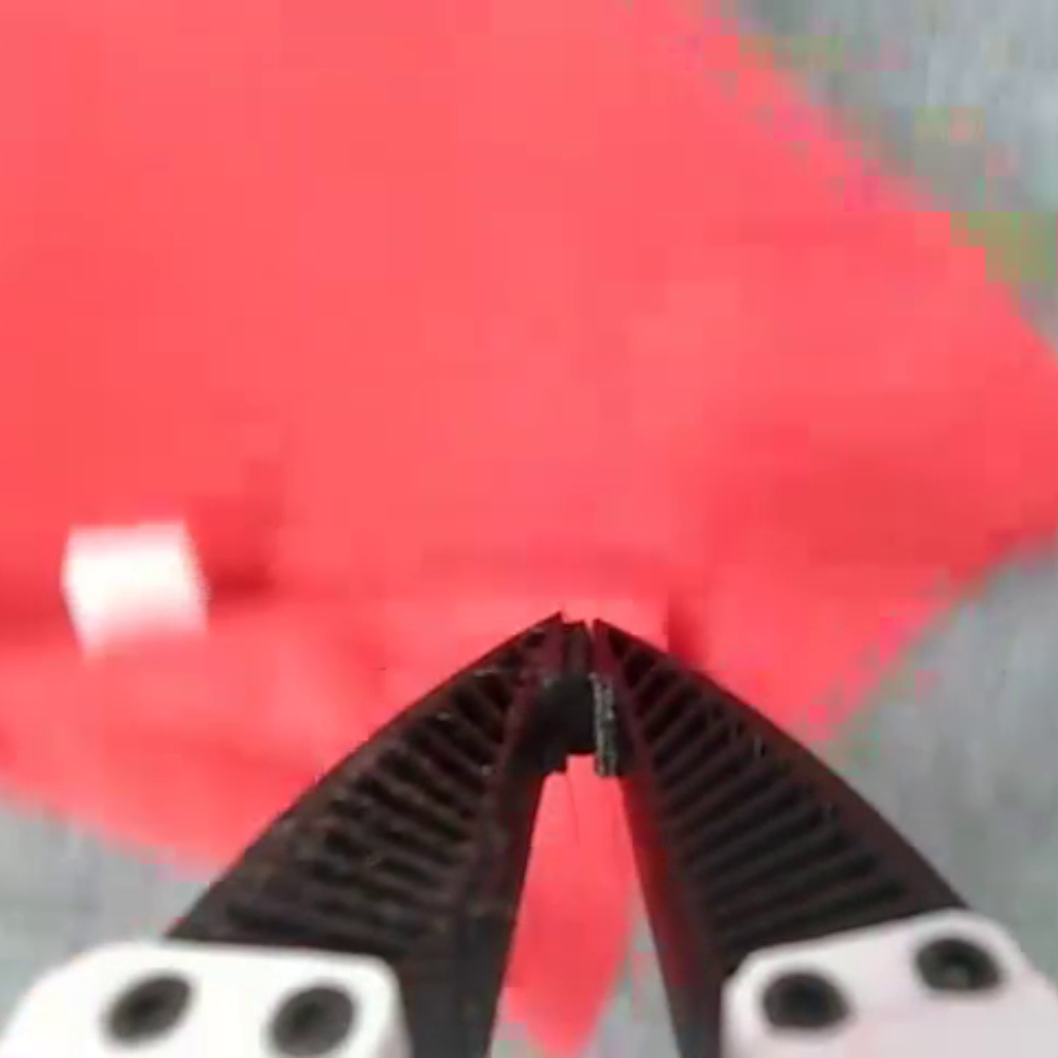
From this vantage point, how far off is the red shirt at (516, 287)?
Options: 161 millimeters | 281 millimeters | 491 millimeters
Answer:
161 millimeters
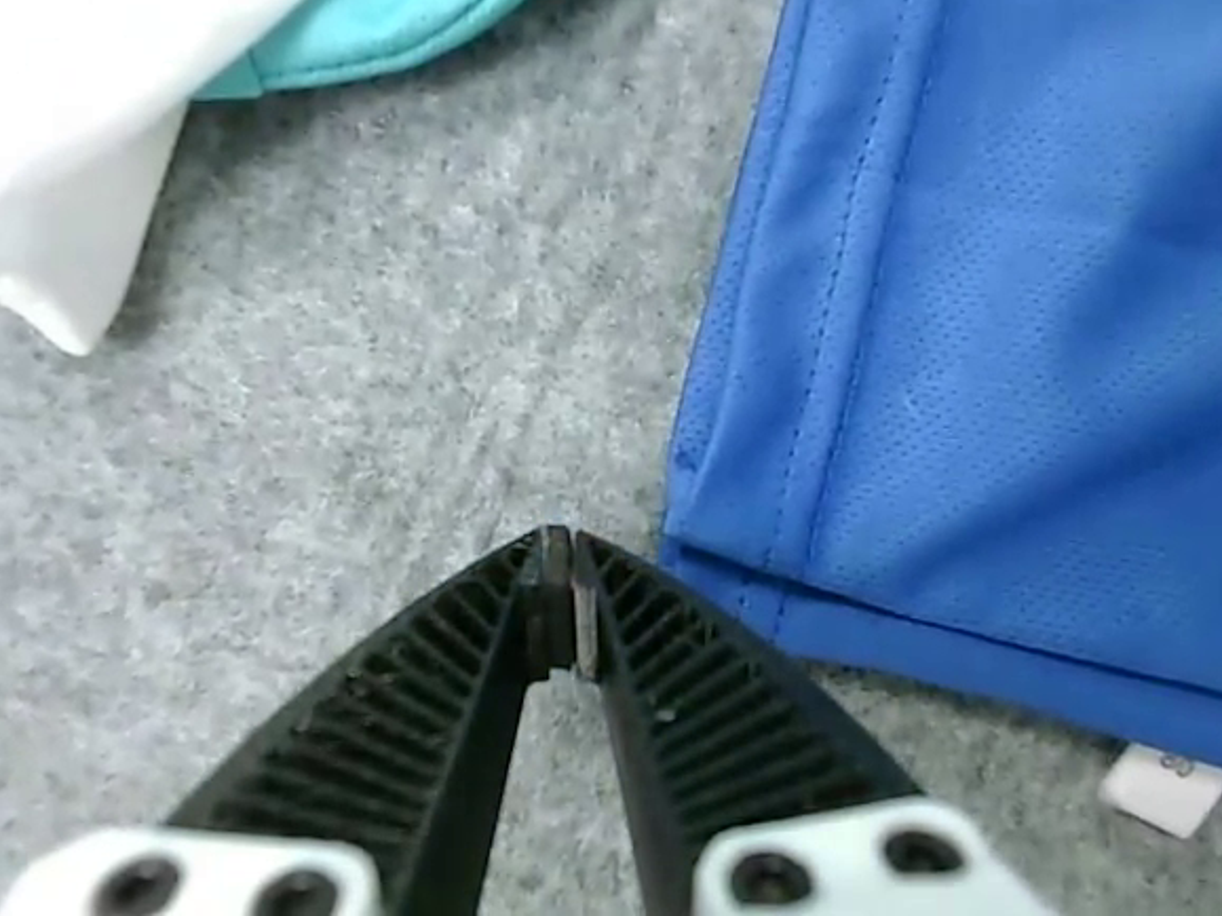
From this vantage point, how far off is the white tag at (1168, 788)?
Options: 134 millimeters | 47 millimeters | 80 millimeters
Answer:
134 millimeters
